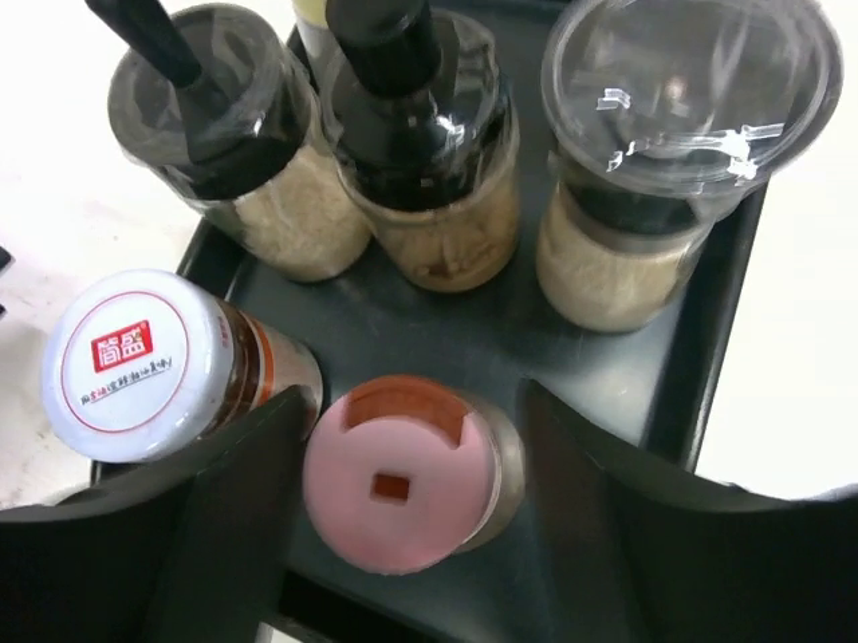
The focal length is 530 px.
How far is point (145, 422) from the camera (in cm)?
15.5
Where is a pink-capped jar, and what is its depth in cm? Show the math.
Pixel: (402, 493)
Opposite edges: (372, 381), (448, 555)
Apparent size = sqrt((448 - 372)^2 + (555 - 381)^2) = 190 px
True size: about 4.5 cm
Distance from the camera = focal length * true size / apparent size = 530 * 4.5 / 190 = 12.6 cm
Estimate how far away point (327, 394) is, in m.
0.247
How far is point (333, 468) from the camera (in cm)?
12.6
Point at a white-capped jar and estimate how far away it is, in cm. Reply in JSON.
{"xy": [128, 362], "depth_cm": 16.1}
